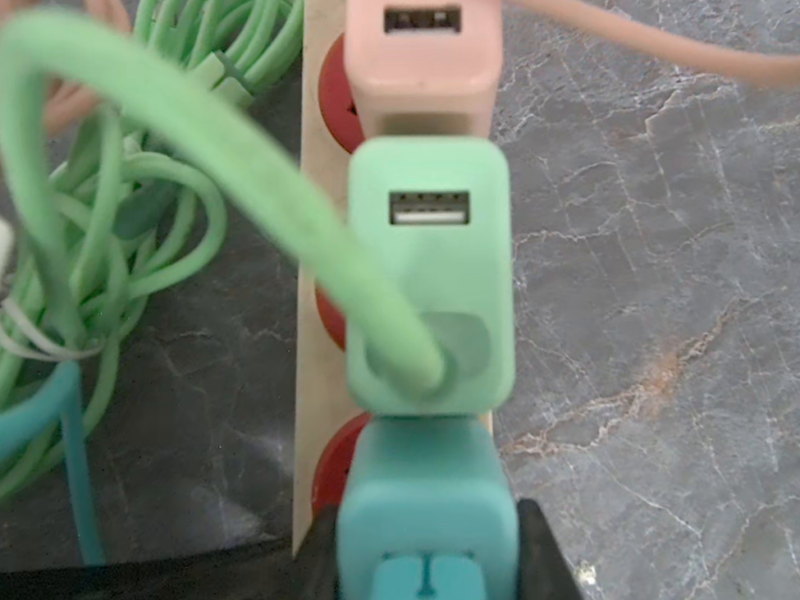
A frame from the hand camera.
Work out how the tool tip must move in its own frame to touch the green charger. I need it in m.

Right by 0.000 m / up by 0.057 m / forward by 0.012 m.

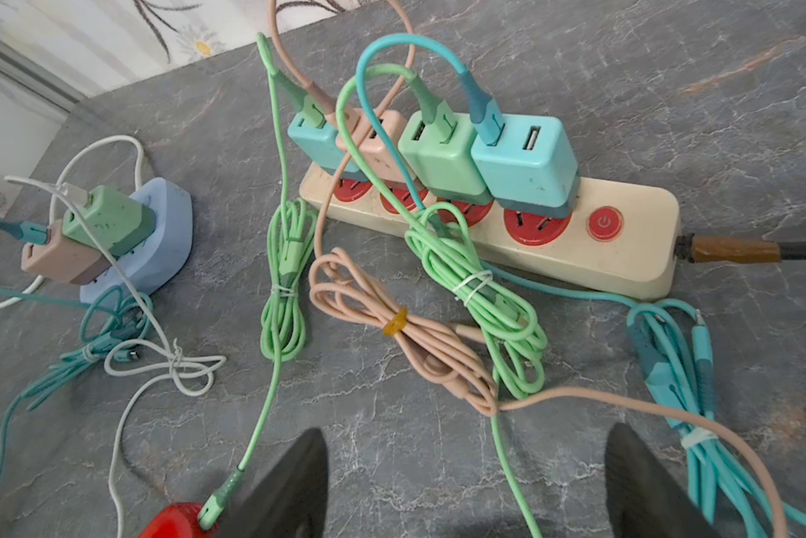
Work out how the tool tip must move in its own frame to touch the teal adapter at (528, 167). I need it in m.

Right by 0.029 m / up by 0.018 m / forward by 0.112 m.

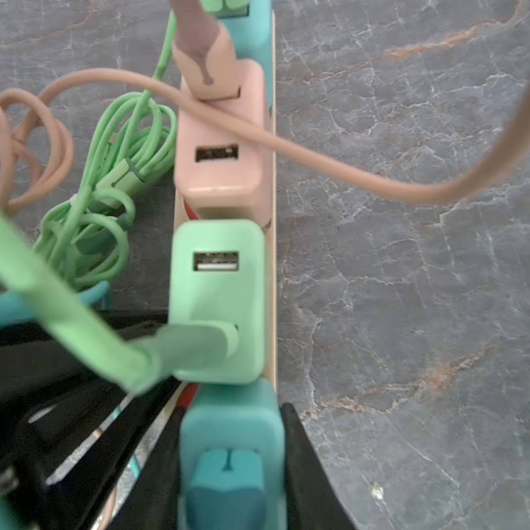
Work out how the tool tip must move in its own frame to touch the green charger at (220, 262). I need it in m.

Left by 0.003 m / up by 0.050 m / forward by 0.010 m.

